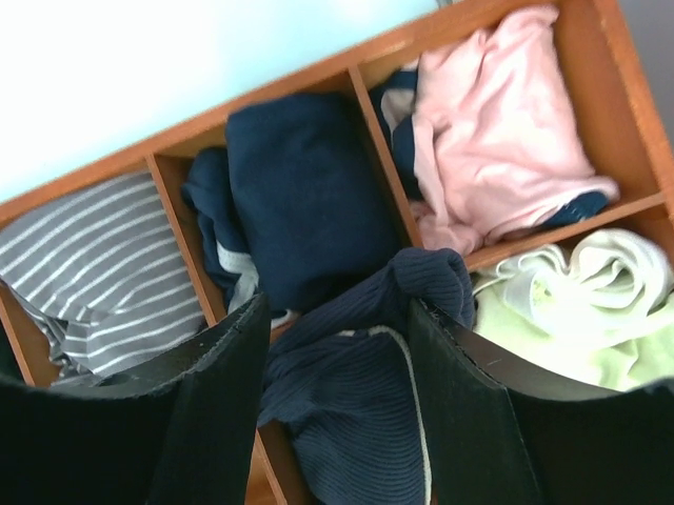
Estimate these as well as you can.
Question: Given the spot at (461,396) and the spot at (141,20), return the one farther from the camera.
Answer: spot at (141,20)

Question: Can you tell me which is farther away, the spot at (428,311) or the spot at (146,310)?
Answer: spot at (146,310)

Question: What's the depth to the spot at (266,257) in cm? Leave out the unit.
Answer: 15.5

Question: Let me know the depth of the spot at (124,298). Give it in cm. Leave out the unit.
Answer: 15.9

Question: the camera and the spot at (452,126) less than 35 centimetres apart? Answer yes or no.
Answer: Yes

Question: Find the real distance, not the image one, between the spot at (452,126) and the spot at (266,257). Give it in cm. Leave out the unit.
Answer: 9.0

